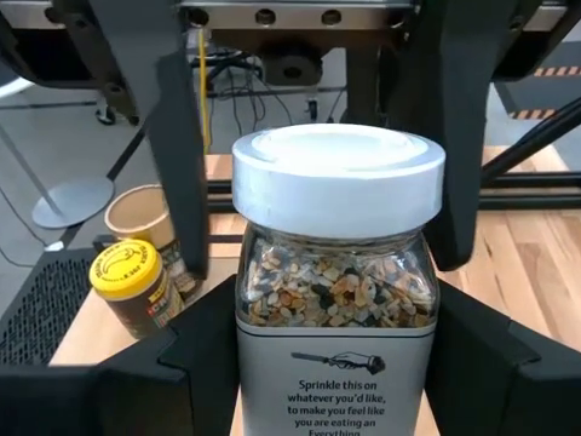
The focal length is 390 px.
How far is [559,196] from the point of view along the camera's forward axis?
0.639m

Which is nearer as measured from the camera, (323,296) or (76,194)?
(323,296)

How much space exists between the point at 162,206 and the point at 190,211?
260mm

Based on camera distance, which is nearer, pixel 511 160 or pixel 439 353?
pixel 439 353

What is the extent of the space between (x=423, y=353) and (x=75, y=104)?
10.812 ft

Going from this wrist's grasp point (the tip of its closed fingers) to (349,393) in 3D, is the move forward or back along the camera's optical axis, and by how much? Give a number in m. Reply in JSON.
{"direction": "back", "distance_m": 0.029}

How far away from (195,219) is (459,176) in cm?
6.1

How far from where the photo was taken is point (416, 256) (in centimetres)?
7.8

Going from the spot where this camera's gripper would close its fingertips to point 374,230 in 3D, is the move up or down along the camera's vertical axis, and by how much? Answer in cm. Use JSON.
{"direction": "up", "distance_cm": 1.8}

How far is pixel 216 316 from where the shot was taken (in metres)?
0.075

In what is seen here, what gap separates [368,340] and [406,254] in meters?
0.018

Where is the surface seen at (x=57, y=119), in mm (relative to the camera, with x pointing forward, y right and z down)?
(2703, -1608, -680)

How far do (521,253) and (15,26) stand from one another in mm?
629

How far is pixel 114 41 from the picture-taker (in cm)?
9.2

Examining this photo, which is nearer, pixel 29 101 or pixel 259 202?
pixel 259 202

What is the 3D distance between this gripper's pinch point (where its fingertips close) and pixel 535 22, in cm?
11.1

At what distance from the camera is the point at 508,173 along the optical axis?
69.0 centimetres

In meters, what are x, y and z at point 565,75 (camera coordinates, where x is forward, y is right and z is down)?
(2.472, 1.758, -0.908)

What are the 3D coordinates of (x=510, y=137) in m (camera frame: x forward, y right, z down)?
(2.025, 1.145, -0.419)

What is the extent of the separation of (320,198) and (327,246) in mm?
11

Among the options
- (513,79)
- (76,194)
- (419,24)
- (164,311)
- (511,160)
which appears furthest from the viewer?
(76,194)

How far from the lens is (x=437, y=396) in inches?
3.24

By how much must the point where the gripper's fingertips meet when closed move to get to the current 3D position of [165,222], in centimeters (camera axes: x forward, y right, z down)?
(20.8, -11.2, -1.7)

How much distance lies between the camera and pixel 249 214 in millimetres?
76

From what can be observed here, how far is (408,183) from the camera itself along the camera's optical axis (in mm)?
68

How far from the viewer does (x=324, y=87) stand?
260.3cm

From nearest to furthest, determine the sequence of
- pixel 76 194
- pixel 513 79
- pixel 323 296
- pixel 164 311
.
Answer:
1. pixel 323 296
2. pixel 513 79
3. pixel 164 311
4. pixel 76 194
